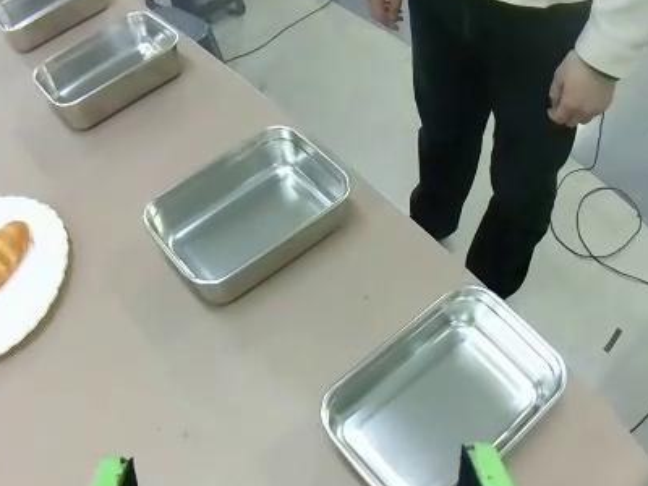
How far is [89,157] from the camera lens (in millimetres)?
678

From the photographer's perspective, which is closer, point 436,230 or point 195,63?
point 195,63

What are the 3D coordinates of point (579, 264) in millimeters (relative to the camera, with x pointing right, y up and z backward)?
(753, -50, -1616)

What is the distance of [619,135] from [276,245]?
5.979 feet

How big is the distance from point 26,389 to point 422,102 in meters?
0.961

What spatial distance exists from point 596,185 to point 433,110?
35.29 inches

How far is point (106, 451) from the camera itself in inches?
18.53

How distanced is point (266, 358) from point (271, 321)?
3.8cm

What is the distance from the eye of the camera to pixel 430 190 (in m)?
1.440

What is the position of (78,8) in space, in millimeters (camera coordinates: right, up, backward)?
(-383, 388, -837)

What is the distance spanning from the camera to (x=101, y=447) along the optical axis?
1.552 feet

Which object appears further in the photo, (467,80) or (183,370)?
(467,80)

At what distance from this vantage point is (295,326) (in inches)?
21.14

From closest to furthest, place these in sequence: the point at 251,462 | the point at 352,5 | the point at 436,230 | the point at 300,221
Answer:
the point at 251,462 → the point at 300,221 → the point at 436,230 → the point at 352,5

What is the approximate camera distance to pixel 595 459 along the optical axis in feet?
1.495

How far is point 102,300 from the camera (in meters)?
0.561

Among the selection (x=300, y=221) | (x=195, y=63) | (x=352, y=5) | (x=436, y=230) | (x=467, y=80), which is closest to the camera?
(x=300, y=221)

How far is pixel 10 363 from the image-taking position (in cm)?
52.1

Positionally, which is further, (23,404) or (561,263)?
(561,263)

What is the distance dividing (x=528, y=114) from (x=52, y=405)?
84.0 cm

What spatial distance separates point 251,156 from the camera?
0.610m

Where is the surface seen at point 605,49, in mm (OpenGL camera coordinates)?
(370, 259, -682)

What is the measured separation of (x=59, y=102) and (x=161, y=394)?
0.400 metres
